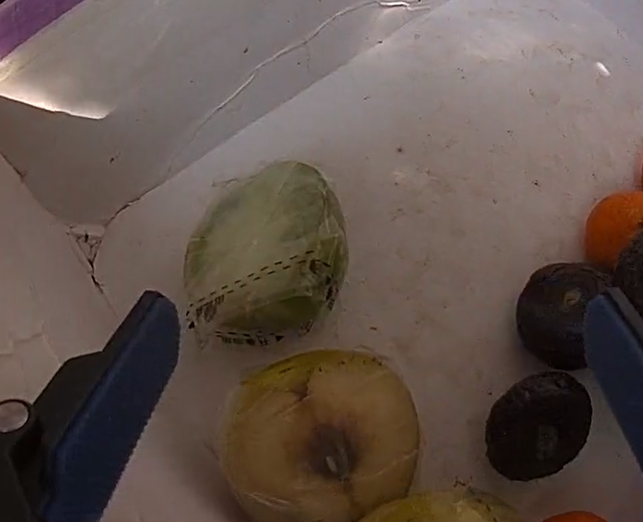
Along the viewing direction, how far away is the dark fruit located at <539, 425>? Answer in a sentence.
From the look of it, the dark fruit located at <539, 425> is 6.7 inches from the camera.
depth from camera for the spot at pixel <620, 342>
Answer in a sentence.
The distance from the camera to the spot at pixel <620, 342> is 3.5 inches.
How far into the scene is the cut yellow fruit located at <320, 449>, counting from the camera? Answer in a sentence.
The cut yellow fruit located at <320, 449> appears at a camera distance of 6.3 inches.
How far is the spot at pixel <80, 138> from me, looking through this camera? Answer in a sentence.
From the viewpoint of this photo, the spot at pixel <80, 138> is 7.3 inches away.
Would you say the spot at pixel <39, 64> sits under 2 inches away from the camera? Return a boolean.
False
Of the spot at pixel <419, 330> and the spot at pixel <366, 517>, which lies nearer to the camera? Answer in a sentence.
Comparing the spot at pixel <419, 330> and the spot at pixel <366, 517>, the smaller distance from the camera belongs to the spot at pixel <366, 517>.
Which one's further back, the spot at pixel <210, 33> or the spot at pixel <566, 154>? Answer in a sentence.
Between the spot at pixel <210, 33> and the spot at pixel <566, 154>, the more distant from the lens is the spot at pixel <566, 154>.
